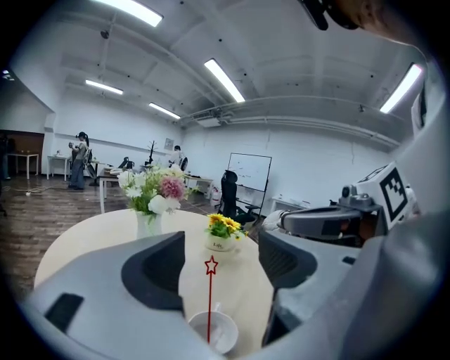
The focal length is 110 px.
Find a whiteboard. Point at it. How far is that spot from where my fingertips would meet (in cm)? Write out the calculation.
Where the fingertips would meet: pixel (230, 228), depth ≈ 11.0 cm
Whiteboard: pixel (252, 169), depth ≈ 268.2 cm
Forward = object depth − fingertip depth = 268.2 − 11.0 = 257.2 cm
Right of the fingertips ≈ 73.2 cm
Down from the fingertips ≈ -33.8 cm
Distance = √(forward² + right² + down²) = √(257.2² + 73.2² + (-33.8)²) = 269.5 cm
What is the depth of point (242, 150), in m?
3.33
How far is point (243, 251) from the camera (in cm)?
47.3
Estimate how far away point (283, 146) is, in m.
2.71
